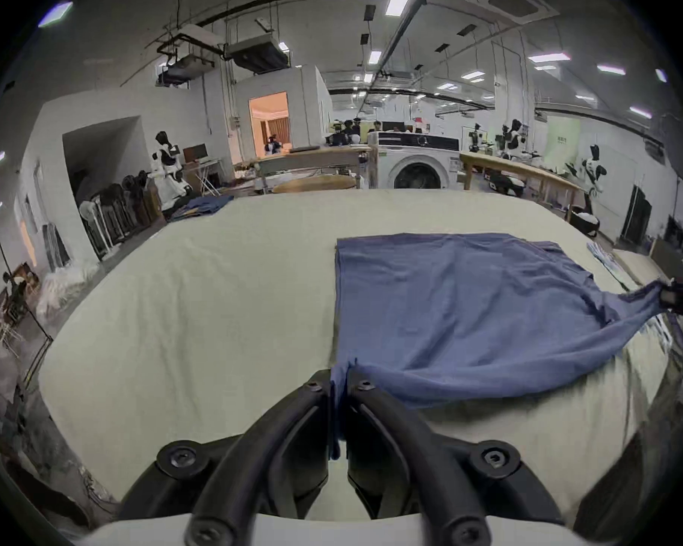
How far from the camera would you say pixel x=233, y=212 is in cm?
Roughly 75.5 cm.
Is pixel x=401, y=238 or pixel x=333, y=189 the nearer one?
Pixel x=401, y=238.
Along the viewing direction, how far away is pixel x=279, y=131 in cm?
Roughly 504.2 cm.
